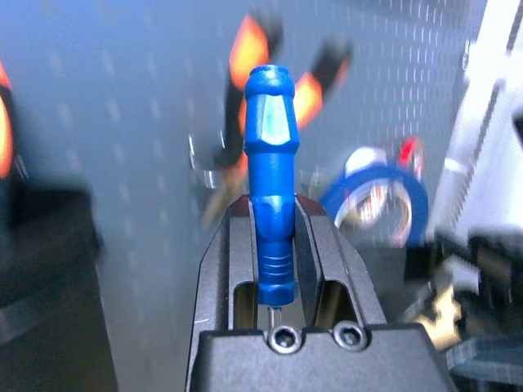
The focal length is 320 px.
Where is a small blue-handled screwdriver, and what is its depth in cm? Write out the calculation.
Position in the image: (271, 126)
Opposite edges: (250, 196), (293, 196)
Size in pixels = 293 - 250 = 43 px
Actual size ≈ 1.7 cm
Depth = focal length × actual size / size in pixels = 320 × 1.7 / 43 = 12.7 cm
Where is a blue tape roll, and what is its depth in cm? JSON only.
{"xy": [333, 198], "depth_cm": 26.7}
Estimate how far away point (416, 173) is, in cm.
32.4
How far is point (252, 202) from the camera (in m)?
0.12
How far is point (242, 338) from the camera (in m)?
0.06
